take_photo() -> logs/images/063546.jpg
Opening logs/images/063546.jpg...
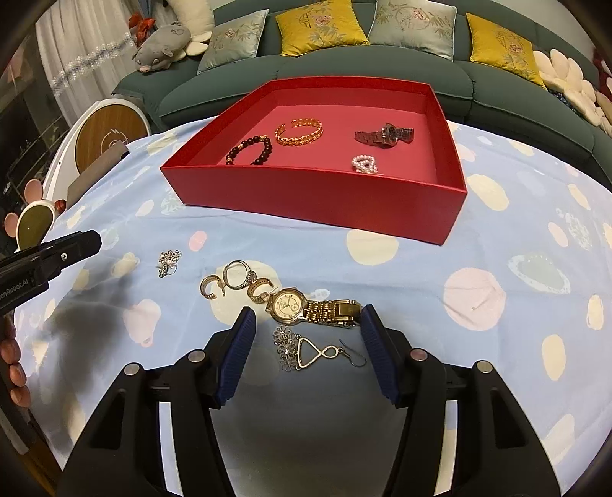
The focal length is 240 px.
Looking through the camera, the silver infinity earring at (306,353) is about 12 centimetres away.
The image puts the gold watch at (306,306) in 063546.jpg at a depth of 13 centimetres.
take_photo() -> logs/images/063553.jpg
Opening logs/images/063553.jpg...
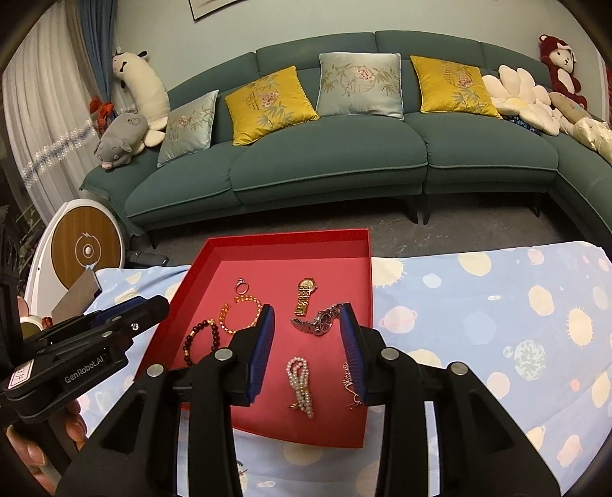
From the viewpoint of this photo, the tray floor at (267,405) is 19 centimetres away.
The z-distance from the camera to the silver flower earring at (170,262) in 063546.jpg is 17 centimetres.
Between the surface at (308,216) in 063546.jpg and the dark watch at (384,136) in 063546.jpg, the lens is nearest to the surface at (308,216) in 063546.jpg.
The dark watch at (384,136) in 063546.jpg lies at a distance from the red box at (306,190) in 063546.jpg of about 12 centimetres.
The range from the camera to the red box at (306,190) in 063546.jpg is 15 centimetres.
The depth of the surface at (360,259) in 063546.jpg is 15 centimetres.
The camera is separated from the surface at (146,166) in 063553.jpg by 110 centimetres.
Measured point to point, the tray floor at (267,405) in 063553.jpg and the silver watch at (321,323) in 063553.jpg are 10 centimetres apart.
